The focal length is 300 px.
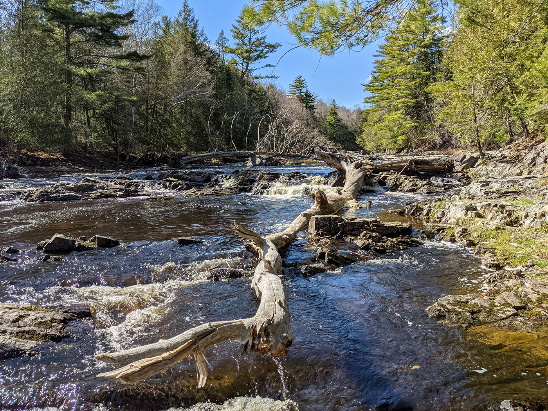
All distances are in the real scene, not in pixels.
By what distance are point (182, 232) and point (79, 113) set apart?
23.5 metres

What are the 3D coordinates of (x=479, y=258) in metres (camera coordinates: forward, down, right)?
(5.27, 0.93, 3.62)

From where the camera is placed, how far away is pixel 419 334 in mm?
3326

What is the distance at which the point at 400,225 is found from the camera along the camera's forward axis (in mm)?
6910

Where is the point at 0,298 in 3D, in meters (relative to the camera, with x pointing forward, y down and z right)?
(4.38, 1.36, -4.01)

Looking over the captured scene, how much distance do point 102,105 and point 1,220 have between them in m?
17.0

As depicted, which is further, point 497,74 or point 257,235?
point 497,74

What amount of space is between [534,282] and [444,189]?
973 centimetres

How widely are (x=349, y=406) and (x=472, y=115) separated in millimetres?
15703

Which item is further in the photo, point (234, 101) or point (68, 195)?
point (234, 101)

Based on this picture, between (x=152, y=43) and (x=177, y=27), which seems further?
(x=177, y=27)

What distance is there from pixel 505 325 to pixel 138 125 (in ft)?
95.8

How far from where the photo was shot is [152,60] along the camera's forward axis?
28.5 m

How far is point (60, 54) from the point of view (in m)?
21.8

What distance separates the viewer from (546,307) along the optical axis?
11.1 feet

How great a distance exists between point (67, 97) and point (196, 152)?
44.1 feet

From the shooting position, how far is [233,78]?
36281mm

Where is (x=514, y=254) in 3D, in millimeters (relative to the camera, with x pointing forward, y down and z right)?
(4871, 800, 3918)

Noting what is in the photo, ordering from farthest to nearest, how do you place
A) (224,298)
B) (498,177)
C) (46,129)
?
1. (46,129)
2. (498,177)
3. (224,298)

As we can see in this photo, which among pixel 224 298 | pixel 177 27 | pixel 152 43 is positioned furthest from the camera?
pixel 177 27

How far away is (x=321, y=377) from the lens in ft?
9.22

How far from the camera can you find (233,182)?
17.1 meters

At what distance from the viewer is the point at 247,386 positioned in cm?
272
